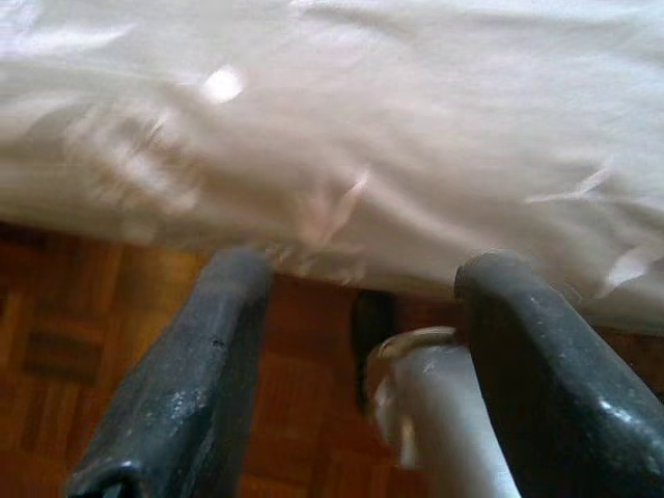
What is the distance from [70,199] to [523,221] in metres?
0.289

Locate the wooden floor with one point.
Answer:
(63, 333)

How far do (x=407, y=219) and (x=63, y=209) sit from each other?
0.767ft

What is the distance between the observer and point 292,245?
0.275m

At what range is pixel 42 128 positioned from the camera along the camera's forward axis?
0.257 m

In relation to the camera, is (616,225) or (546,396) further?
(616,225)

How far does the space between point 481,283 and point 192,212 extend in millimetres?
219

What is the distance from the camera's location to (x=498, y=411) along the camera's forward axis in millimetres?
82

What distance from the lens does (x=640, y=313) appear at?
0.255m

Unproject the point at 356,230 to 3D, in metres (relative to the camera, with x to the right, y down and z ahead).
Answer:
(0.016, -0.011, 0.254)

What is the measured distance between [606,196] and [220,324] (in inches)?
9.19

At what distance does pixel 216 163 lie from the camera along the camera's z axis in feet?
0.814

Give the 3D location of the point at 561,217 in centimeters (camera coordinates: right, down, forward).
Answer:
(12.9, -1.8, 22.9)

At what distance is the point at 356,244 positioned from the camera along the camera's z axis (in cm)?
26.1

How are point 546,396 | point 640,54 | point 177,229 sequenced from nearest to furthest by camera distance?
point 546,396, point 640,54, point 177,229

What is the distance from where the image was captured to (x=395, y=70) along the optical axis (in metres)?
0.231

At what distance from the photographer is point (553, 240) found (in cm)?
23.5

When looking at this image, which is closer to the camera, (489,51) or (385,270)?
(489,51)
